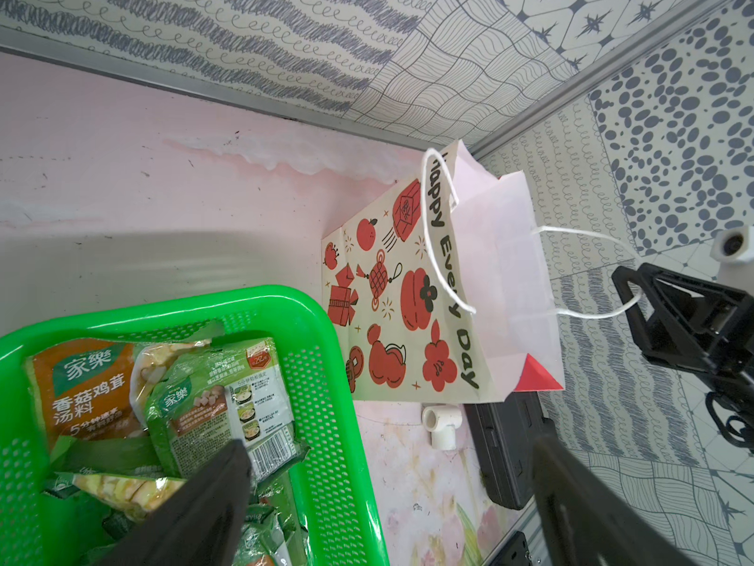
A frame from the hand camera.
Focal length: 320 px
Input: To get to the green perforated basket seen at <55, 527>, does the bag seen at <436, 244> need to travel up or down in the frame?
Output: down
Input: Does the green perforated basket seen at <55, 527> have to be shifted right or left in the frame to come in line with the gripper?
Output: right
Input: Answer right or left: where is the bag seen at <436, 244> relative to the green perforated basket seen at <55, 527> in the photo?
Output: right
